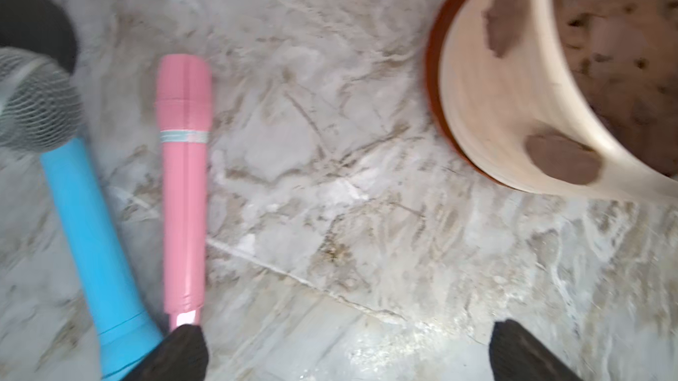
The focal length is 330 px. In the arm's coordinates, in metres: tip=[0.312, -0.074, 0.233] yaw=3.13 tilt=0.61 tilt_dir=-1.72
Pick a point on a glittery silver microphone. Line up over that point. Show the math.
Glittery silver microphone: at (9, 91)
Going straight down, the gripper lands at: (326, 240)
Error right in the picture ≈ -0.155 m
Error up in the picture ≈ 0.084 m
Picture right, in the arm's axes = (cos(yaw), sin(yaw)) = (cos(3.13), sin(3.13)) = (-1.000, 0.012)
Picture up, in the arm's axes = (-sin(yaw), cos(yaw)) = (-0.012, -1.000)
Move = error right × picture right + error up × picture up = -0.155 × (-1.000, 0.012) + 0.084 × (-0.012, -1.000) = (0.154, -0.086) m
Target = tip + move = (0.312, -0.074) + (0.154, -0.086) = (0.466, -0.160) m
Length of the move = √(0.154² + (-0.086)²) = 0.176 m
Lined up before moving (within 0.02 m)? 0.176 ≥ 0.02, so no
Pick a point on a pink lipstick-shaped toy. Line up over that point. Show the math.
Pink lipstick-shaped toy: at (184, 81)
Going straight down, the gripper lands at: (326, 240)
Error right in the picture ≈ -0.120 m
Error up in the picture ≈ 0.127 m
Picture right, in the arm's axes = (cos(yaw), sin(yaw)) = (cos(3.13), sin(3.13)) = (-1.000, 0.012)
Picture up, in the arm's axes = (-sin(yaw), cos(yaw)) = (-0.012, -1.000)
Move = error right × picture right + error up × picture up = -0.120 × (-1.000, 0.012) + 0.127 × (-0.012, -1.000) = (0.118, -0.128) m
Target = tip + move = (0.312, -0.074) + (0.118, -0.128) = (0.430, -0.202) m
Length of the move = √(0.118² + (-0.128)²) = 0.174 m
Lined up before moving (within 0.02 m)? 0.174 ≥ 0.02, so no
